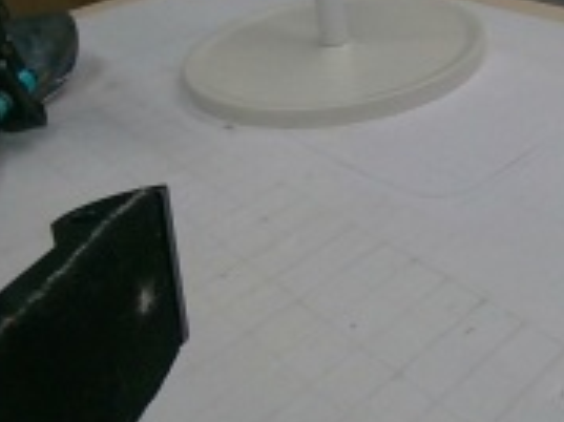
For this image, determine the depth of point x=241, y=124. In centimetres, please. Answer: 42.0 centimetres.
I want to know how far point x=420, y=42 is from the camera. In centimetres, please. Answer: 44.7 centimetres.
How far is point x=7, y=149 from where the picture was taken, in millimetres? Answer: 448 millimetres.
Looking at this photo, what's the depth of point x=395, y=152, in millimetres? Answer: 360 millimetres.
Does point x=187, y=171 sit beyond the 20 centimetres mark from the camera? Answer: Yes.
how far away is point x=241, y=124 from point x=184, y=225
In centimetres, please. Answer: 10.0 centimetres.
